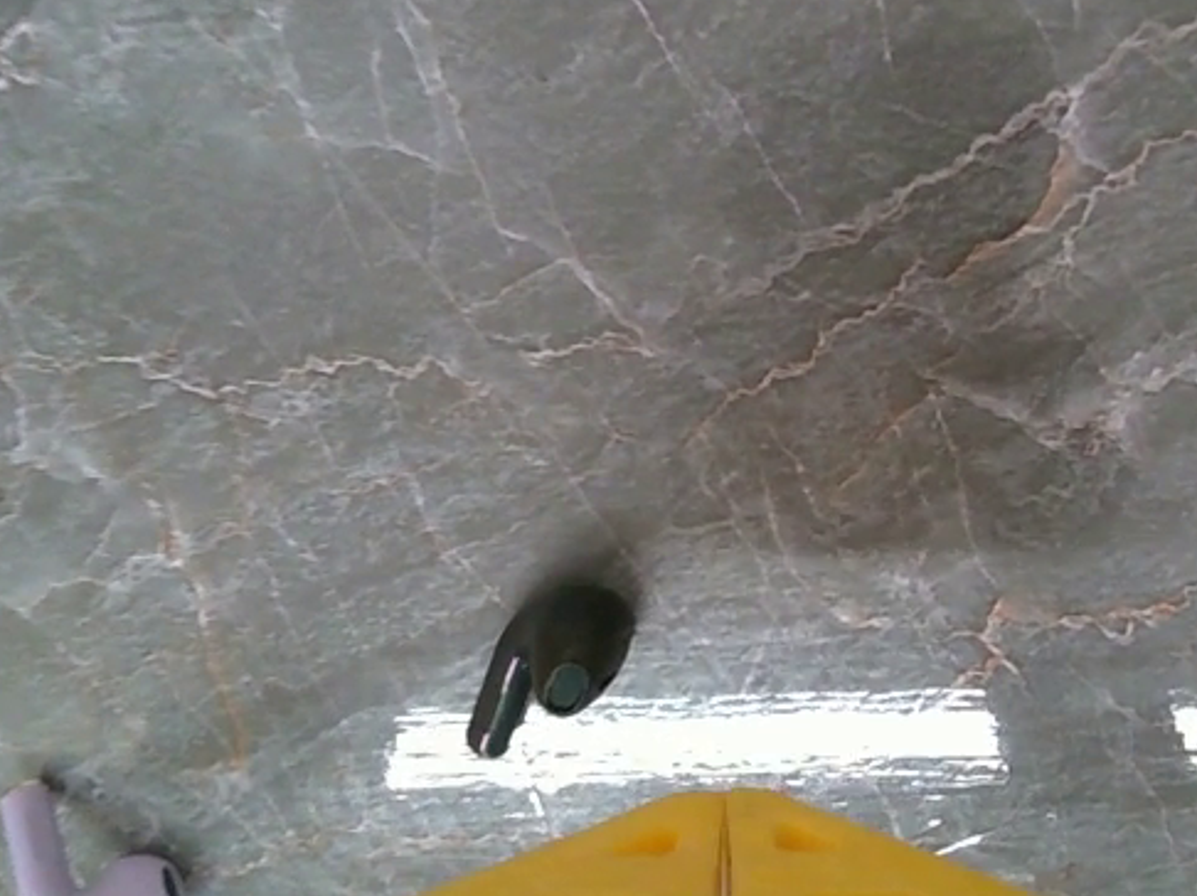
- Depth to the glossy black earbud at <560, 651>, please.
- 11.6 centimeters
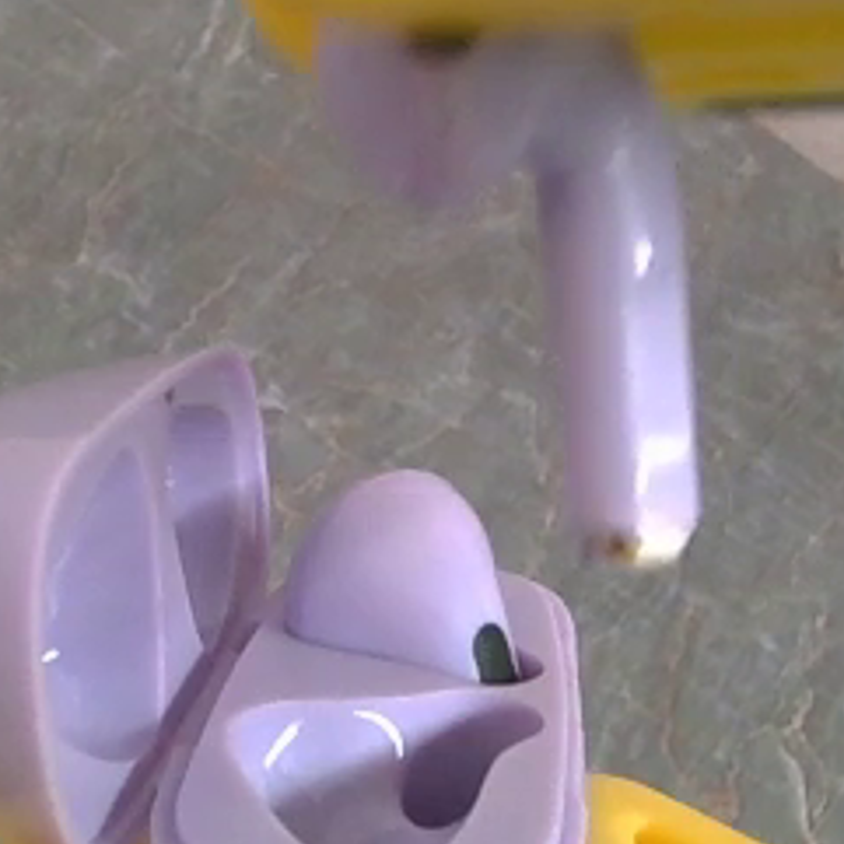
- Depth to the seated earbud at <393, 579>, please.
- 7.8 centimeters
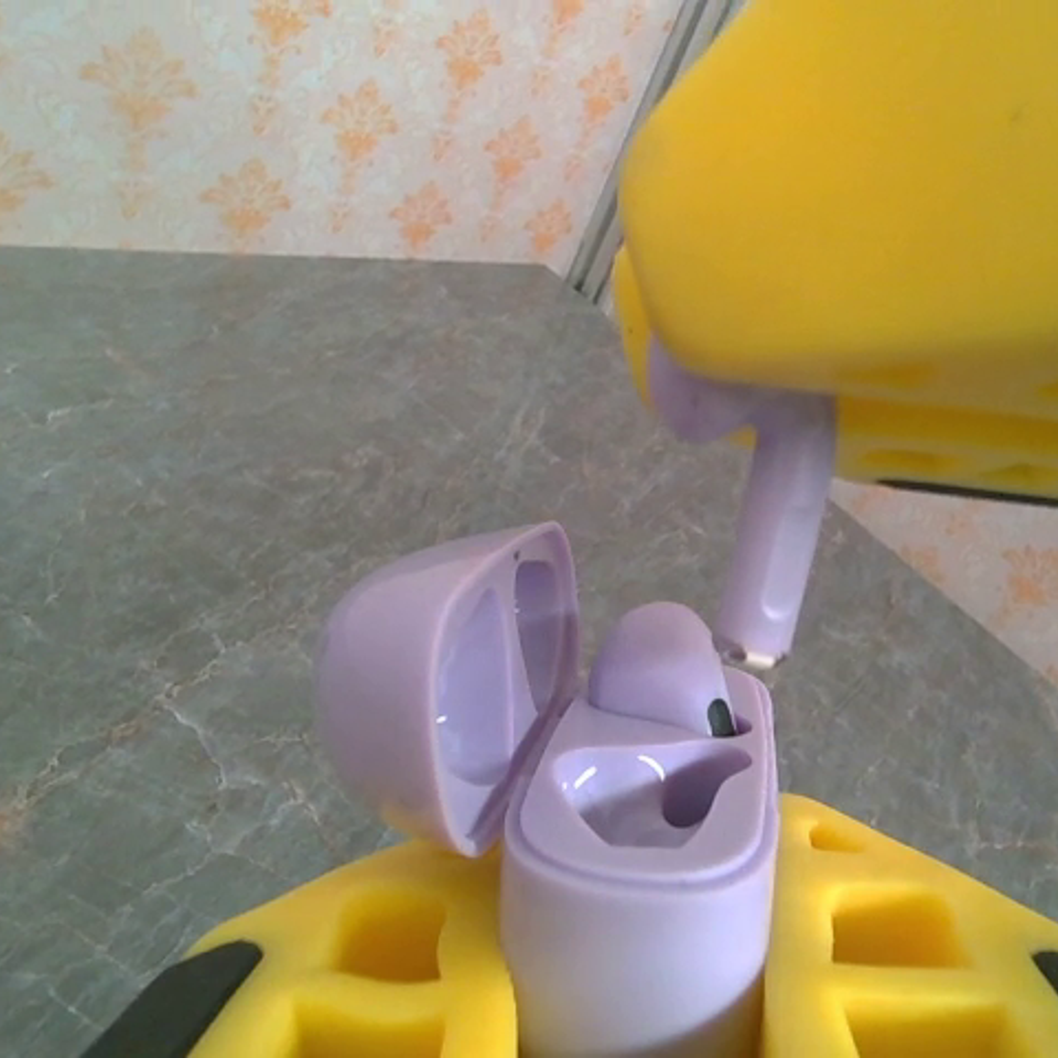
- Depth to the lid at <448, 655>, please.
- 6.5 centimeters
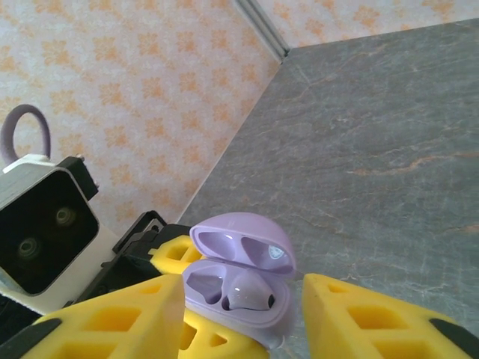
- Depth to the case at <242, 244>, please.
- 11.3 centimeters
